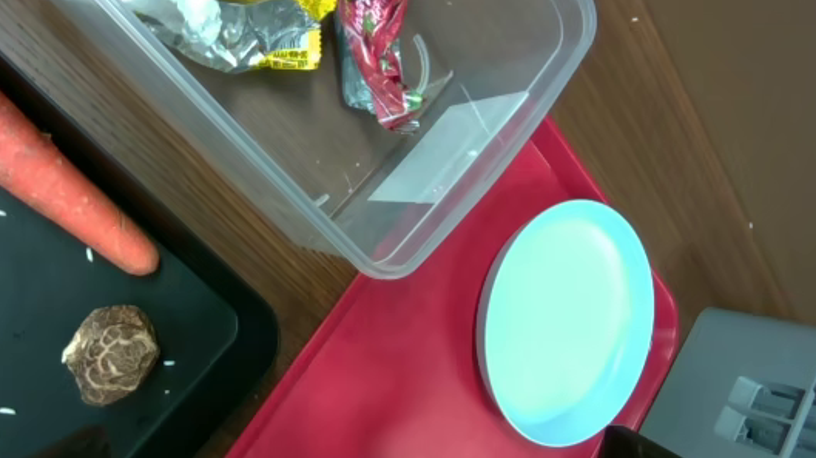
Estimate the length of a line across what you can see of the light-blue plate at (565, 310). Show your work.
Physical size ≈ 18.4 cm
Edges: (565, 202), (565, 444)
Size in the image = 444 − 202 = 242 px
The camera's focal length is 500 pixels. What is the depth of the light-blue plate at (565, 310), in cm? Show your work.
Depth = focal length × physical size ÷ size in the image = 500 × 18.4 ÷ 242 = 38.0 cm
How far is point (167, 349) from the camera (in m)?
0.257
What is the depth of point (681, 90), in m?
0.451
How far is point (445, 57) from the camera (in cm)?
32.0
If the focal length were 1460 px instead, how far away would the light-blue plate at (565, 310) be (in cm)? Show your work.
Depth = focal length × physical size ÷ size in the image = 1460 × 18.4 ÷ 242 = 111.0 cm
